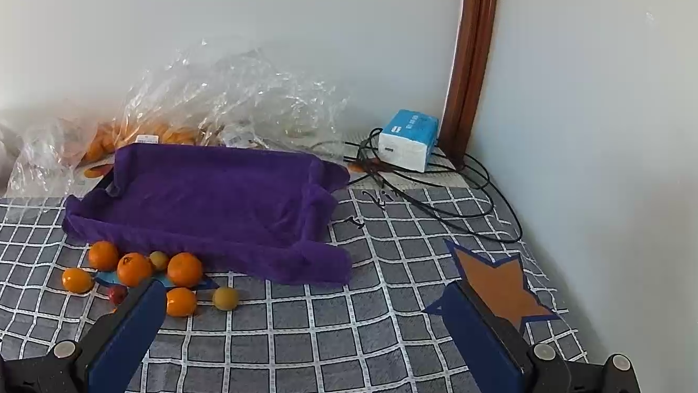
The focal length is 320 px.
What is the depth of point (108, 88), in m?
0.570
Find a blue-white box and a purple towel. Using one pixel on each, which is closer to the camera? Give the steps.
Blue-white box: at (407, 139), depth ≈ 52.6 cm
Purple towel: at (252, 212), depth ≈ 43.7 cm
Comparison: 43.7 < 52.6
Answer: purple towel
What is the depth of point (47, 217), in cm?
39.7
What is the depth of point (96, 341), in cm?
6.5
